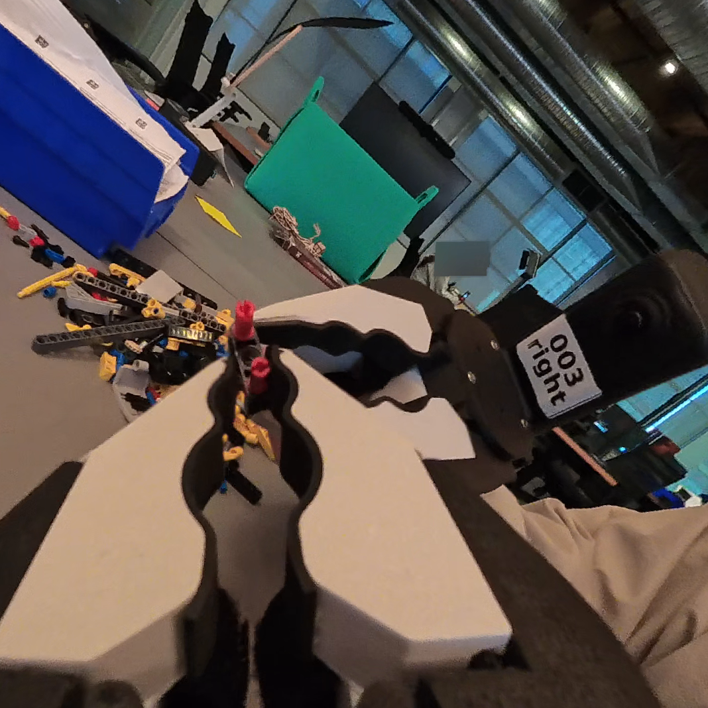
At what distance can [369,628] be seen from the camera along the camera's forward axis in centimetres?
6.6

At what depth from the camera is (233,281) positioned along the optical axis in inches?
27.13

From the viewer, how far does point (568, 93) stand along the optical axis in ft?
18.316

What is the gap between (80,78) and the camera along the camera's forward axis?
1.712ft

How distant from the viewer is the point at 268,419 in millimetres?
395

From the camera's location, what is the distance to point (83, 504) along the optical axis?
0.077 meters

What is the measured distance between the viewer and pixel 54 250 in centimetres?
38.9

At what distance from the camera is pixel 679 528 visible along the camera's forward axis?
0.442m

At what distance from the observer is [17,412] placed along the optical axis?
0.241 metres
